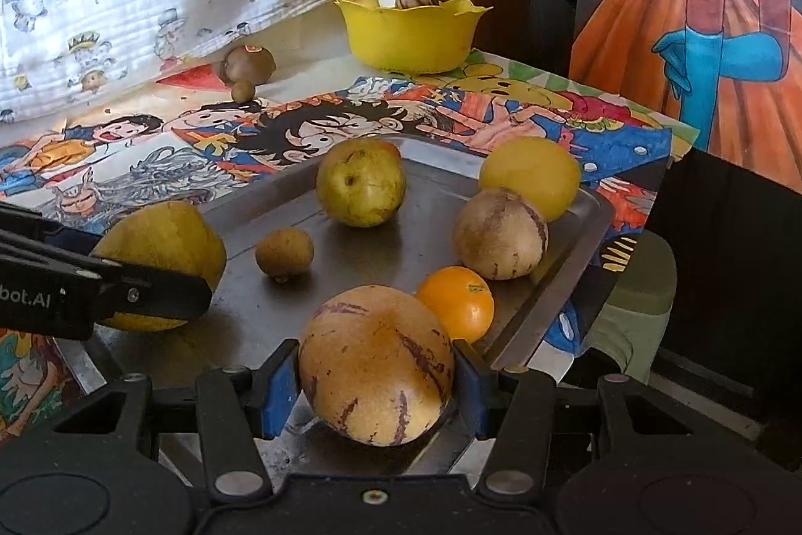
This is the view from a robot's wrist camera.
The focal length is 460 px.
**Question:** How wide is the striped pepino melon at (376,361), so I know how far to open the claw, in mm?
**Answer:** 42mm

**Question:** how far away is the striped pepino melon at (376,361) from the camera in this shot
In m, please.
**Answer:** 0.114m

